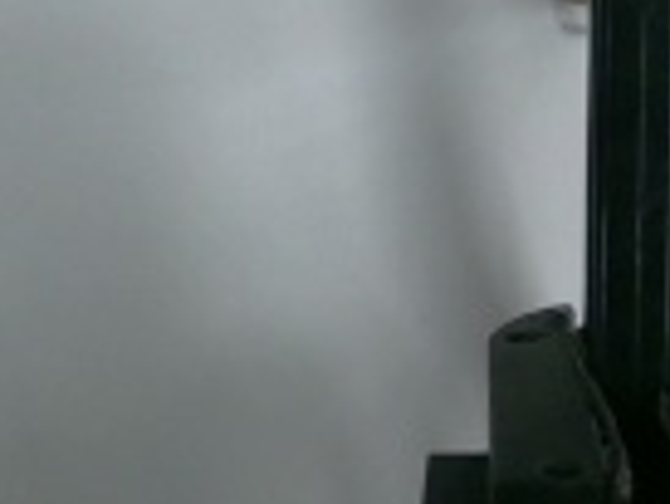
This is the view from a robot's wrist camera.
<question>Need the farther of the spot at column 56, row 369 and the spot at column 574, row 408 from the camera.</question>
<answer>The spot at column 56, row 369 sits farther back.</answer>
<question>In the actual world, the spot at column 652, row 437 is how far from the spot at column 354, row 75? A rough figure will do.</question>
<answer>Somewhere around 10cm.</answer>
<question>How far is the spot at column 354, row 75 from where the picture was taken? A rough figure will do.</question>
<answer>The camera is 18cm from the spot at column 354, row 75.</answer>
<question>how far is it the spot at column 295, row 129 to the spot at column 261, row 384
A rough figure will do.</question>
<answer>About 4cm, straight-line.</answer>
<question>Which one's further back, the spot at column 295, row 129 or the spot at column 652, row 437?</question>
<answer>Probably the spot at column 295, row 129.</answer>
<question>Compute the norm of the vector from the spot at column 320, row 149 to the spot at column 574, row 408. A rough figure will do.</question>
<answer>Just about 10cm.</answer>
